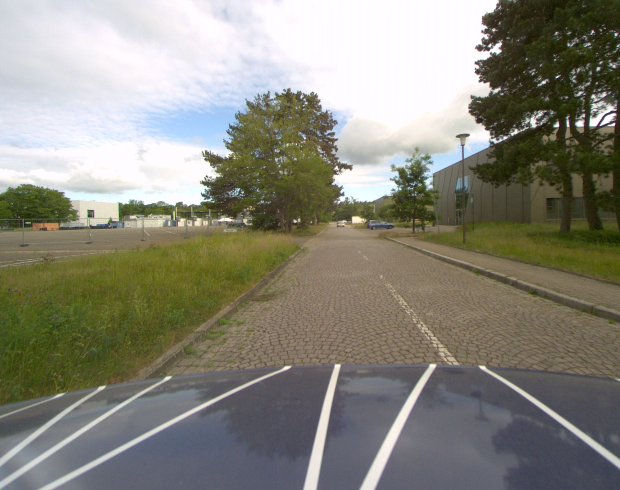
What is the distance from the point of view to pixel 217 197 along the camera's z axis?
34189 mm

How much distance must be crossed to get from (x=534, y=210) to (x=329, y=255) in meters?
24.0

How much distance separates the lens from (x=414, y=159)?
79.2 ft

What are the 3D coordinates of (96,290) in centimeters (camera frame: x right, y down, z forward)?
(-437, 90, 643)

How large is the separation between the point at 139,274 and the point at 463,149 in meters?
13.7

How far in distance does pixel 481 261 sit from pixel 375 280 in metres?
4.94

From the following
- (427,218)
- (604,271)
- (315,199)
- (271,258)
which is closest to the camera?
(604,271)

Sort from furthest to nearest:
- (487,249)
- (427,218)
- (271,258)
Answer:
(427,218) > (487,249) > (271,258)

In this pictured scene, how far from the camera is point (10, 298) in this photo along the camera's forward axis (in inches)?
230

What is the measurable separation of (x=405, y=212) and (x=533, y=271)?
1624 cm

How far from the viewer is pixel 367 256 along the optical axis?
1246cm

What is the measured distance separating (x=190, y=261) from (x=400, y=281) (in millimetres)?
6781

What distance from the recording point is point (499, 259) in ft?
31.0

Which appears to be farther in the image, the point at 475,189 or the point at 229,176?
the point at 475,189

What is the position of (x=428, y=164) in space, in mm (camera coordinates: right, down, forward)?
(10589, -7148, 23740)

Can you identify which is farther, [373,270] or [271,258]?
[271,258]

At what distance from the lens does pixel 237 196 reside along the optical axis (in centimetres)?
3623

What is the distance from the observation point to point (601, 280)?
19.2 feet

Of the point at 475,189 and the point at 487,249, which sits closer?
the point at 487,249

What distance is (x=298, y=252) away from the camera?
15.0m

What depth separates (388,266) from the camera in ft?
31.6

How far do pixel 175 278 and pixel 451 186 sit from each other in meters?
45.7

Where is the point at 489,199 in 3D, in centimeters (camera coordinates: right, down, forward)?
(2222, -551, 3237)
